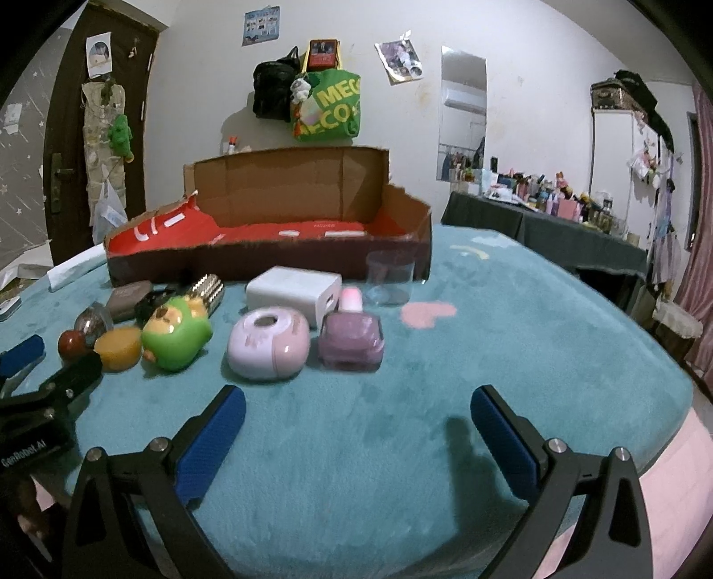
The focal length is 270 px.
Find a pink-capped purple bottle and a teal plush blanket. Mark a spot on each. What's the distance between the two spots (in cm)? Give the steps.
Pink-capped purple bottle: at (350, 336), depth ≈ 14.4 cm
Teal plush blanket: at (345, 475), depth ≈ 9.1 cm
Difference across the image ≈ 4.9 cm
Depth difference = 14.4 - 9.1 = 5.3 cm
Straight-line distance = √(difference across the image² + depth difference²) = √(4.9² + 5.3²) = 7.2 cm
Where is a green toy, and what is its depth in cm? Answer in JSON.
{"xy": [174, 334], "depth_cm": 12.4}
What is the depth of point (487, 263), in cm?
32.6
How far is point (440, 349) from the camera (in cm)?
16.4
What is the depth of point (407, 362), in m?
0.153
